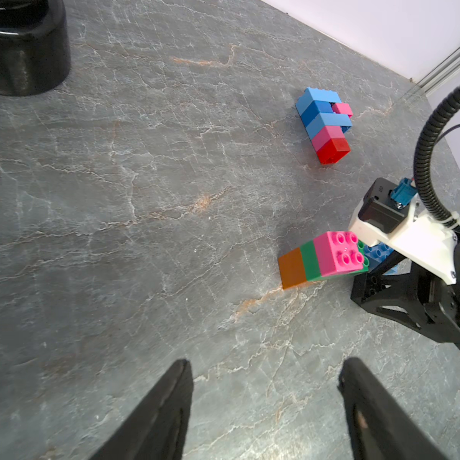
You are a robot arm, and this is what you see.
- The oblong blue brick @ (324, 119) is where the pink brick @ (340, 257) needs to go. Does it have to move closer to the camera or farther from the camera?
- Farther.
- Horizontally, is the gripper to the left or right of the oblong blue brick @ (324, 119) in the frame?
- Left.
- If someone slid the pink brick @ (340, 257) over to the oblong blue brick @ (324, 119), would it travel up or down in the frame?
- Up.
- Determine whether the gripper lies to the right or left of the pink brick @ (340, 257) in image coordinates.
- Left.
